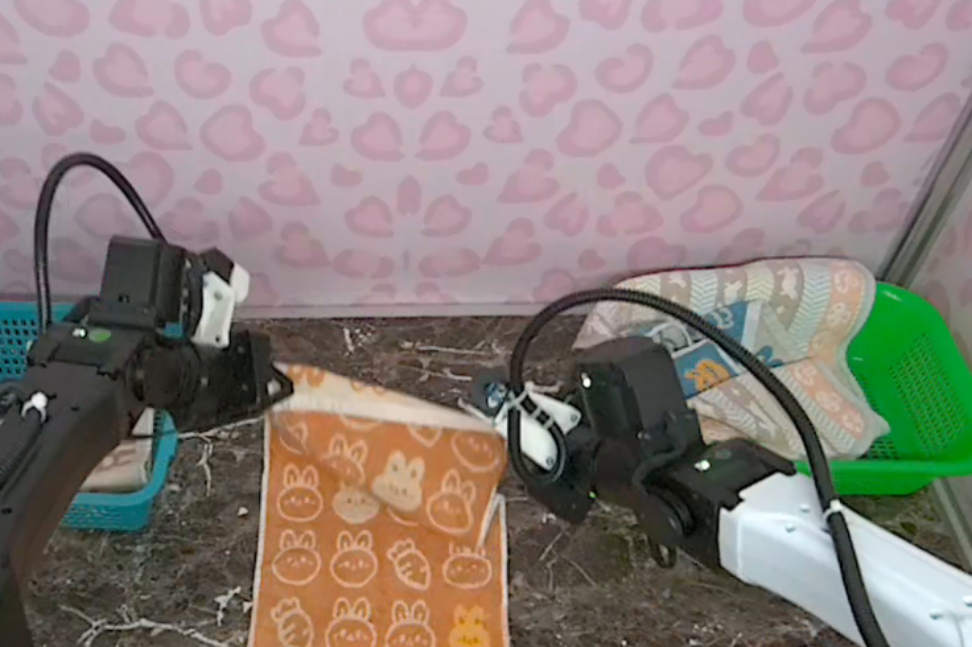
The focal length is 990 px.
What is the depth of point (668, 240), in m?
1.203
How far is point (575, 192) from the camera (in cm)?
114.1
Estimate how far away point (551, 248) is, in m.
1.203
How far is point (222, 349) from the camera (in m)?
0.818
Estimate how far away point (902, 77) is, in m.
1.027
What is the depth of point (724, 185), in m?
1.132
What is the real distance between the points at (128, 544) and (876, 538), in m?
0.711
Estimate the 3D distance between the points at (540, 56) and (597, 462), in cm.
48.2
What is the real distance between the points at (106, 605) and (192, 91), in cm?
53.6
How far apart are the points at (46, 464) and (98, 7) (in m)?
0.579
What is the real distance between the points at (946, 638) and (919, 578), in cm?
4.1
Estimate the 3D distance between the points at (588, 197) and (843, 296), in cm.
30.7
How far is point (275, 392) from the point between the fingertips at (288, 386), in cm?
2.4
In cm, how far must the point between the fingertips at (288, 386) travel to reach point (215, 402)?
11.4
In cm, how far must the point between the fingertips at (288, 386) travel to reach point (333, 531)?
19.5
